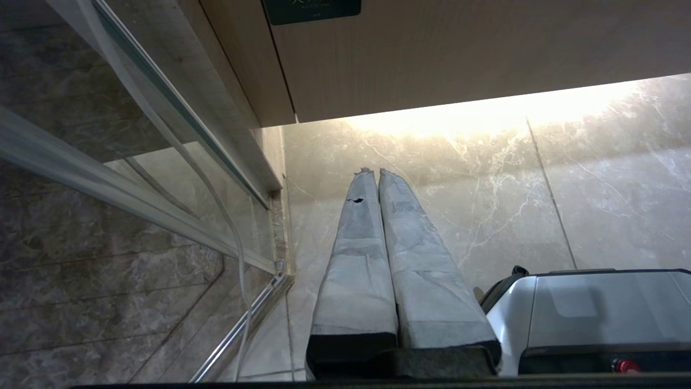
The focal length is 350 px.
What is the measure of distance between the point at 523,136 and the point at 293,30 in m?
0.588

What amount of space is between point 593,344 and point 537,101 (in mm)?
543

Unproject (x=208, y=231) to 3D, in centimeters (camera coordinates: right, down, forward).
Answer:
(-13.2, 2.8, 33.1)

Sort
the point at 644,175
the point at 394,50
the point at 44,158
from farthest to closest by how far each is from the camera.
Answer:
the point at 644,175
the point at 394,50
the point at 44,158

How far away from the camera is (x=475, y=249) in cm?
67.2

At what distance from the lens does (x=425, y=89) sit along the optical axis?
1.641ft

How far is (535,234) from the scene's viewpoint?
0.677 metres

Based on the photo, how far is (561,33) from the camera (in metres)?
0.425

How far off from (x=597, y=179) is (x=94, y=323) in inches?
39.80

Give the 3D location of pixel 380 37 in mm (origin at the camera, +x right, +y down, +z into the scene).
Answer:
(41, -188, 387)

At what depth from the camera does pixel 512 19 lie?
391 mm

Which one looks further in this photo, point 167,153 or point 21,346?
point 21,346

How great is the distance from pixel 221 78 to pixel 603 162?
2.547ft

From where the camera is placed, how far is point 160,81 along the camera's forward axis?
28.0cm

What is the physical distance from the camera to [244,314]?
0.599 metres

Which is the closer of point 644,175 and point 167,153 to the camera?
point 167,153

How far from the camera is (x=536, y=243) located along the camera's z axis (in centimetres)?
67.2

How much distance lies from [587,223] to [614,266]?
3.63 inches

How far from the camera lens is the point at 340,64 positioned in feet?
1.391

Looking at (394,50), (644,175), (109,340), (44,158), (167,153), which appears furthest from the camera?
(644,175)

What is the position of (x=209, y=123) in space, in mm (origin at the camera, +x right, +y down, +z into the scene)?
(-148, -87, 376)

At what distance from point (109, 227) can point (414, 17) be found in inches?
25.49

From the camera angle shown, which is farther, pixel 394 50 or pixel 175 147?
pixel 394 50
